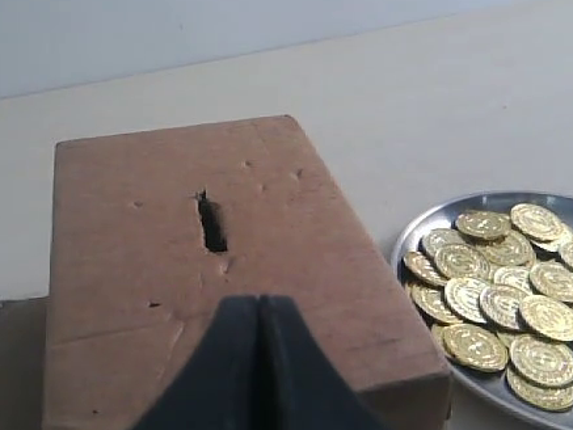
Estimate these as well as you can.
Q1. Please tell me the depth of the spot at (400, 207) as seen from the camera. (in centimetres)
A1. 47.4

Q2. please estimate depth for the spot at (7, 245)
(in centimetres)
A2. 43.4

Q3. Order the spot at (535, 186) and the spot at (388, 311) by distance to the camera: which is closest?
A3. spot at (388, 311)

